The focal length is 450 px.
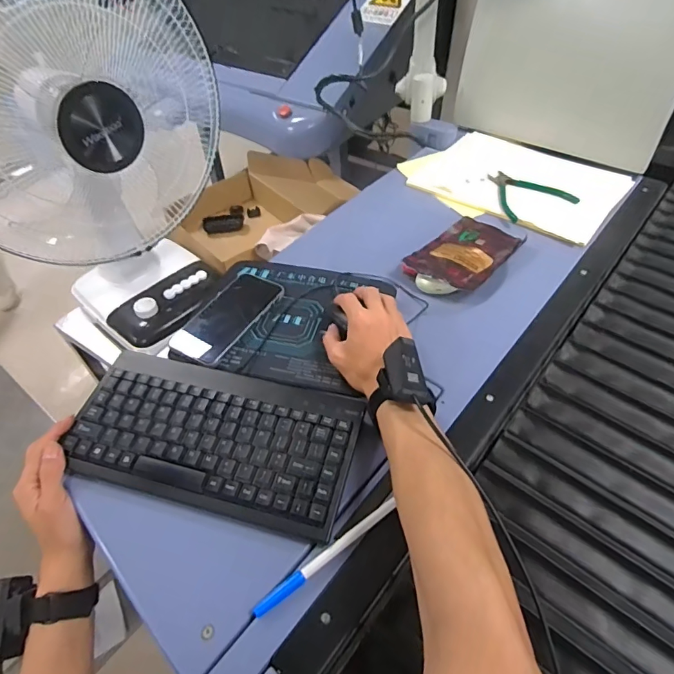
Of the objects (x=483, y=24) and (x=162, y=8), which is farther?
(x=483, y=24)

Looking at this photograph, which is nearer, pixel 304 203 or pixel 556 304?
pixel 556 304

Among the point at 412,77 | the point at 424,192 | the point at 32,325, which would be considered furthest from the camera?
the point at 32,325

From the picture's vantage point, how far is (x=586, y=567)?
398 mm

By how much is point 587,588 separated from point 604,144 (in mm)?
750

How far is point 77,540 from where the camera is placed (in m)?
0.432

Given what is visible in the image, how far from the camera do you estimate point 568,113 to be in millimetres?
840

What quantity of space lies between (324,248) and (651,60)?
600mm

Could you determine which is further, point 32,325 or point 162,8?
point 32,325

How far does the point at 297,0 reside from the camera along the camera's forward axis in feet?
5.192

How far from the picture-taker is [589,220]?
719mm

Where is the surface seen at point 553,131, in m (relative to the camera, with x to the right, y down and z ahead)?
(0.404, -0.385, 0.866)

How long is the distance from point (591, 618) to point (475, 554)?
192 mm

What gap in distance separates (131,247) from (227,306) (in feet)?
1.365

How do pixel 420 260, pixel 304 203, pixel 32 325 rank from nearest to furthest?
pixel 420 260, pixel 304 203, pixel 32 325

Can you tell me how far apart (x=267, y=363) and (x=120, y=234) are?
1.724 ft

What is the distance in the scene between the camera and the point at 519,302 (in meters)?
0.611

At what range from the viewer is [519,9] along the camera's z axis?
804 millimetres

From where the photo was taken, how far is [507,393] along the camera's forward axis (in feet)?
1.691

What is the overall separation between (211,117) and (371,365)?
627 millimetres

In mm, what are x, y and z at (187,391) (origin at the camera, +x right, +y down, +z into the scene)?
(-162, 59, 485)

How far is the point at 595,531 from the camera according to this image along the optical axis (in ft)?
1.382

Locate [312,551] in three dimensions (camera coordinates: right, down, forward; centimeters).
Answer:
(-2.2, 19.0, 39.5)
